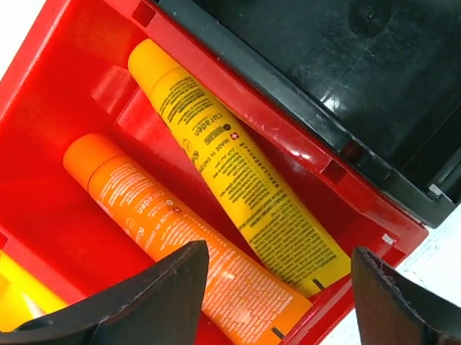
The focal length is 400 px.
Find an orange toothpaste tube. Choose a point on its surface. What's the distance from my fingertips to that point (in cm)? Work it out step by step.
Where the fingertips would meet: at (277, 253), depth ≈ 14.9 cm
Orange toothpaste tube: at (256, 309), depth ≈ 19.3 cm
Forward = object depth - fingertip depth = 19.3 - 14.9 = 4.4 cm
Right of the fingertips ≈ -1.2 cm
Down from the fingertips ≈ 3.2 cm
Total distance = √(forward² + right² + down²) = √(4.4² + (-1.2)² + 3.2²) = 5.6 cm
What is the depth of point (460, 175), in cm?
17.1
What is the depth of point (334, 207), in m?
0.215
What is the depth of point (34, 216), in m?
0.182
